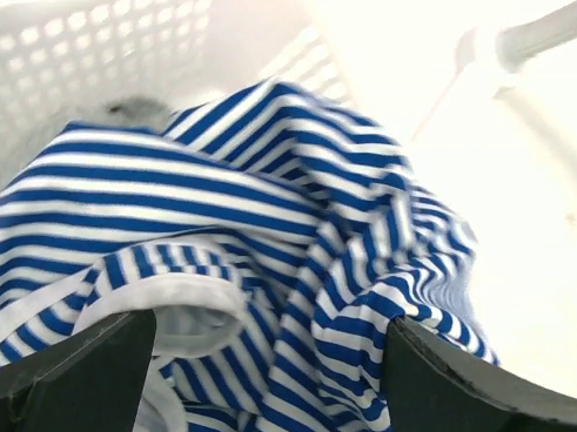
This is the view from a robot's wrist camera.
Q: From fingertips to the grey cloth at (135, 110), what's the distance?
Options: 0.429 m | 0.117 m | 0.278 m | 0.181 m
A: 0.181 m
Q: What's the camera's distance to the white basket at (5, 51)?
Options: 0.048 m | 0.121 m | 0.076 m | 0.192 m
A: 0.192 m
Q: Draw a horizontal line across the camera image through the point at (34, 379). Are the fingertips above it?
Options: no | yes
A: yes
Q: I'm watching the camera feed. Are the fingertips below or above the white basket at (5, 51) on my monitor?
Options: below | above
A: below
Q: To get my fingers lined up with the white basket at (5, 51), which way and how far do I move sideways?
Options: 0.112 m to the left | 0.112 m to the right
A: 0.112 m to the left
